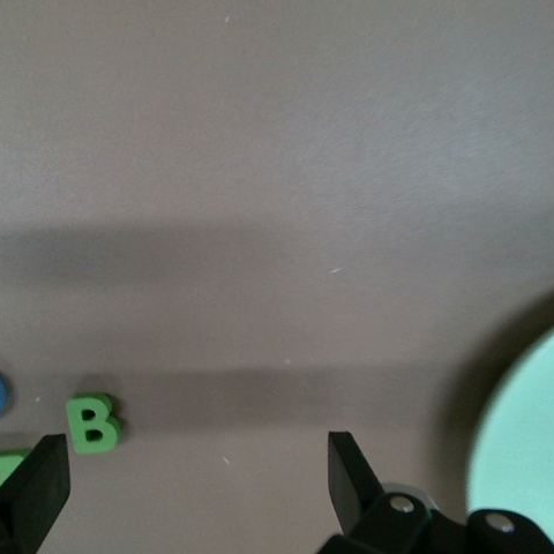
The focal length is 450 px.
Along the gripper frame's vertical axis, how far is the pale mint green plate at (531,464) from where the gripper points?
It's 43 mm down.
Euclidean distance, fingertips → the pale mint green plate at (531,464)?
Distance from the fingertips to the pale mint green plate at (531,464): 182 mm.
